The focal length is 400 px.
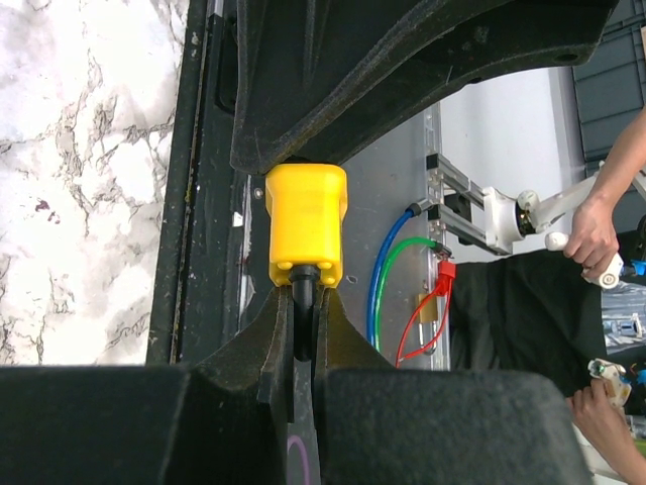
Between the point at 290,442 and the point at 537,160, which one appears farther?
the point at 537,160

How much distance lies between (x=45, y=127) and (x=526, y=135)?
231.9 cm

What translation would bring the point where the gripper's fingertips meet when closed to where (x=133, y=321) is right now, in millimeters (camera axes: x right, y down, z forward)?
(-156, 44, 183)

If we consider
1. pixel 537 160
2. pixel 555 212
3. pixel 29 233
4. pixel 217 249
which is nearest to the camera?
pixel 29 233

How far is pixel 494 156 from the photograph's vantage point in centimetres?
223.2

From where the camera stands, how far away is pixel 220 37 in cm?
43.8

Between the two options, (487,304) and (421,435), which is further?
(487,304)

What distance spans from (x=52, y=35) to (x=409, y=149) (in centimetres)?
59.1

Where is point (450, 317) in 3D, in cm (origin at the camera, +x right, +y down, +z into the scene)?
(31.3, 17.7, 99.5)

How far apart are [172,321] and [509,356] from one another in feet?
2.798

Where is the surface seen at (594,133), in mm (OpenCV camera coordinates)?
(1328, -563, 1941)

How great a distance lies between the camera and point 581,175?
195.4cm

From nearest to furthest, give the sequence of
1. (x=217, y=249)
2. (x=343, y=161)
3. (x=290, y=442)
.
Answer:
(x=290, y=442) → (x=343, y=161) → (x=217, y=249)

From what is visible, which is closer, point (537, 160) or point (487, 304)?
point (487, 304)

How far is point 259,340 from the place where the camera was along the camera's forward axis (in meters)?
0.092

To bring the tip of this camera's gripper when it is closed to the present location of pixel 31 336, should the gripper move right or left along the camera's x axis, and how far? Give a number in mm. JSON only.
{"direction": "left", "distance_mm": 202}

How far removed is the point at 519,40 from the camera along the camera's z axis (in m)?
0.132

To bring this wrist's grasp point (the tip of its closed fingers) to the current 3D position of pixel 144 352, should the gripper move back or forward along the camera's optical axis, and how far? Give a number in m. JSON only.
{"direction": "forward", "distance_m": 0.187}

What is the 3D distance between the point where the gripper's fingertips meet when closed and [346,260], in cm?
42.1

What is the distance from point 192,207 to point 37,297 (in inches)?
6.10

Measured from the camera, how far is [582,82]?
6.556ft

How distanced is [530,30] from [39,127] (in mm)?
329

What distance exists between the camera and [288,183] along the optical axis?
0.430 ft

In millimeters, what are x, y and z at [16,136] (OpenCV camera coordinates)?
(-225, -80, 284)

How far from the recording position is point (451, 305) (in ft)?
3.276

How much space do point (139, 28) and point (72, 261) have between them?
22.6 cm

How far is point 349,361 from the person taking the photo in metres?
0.079
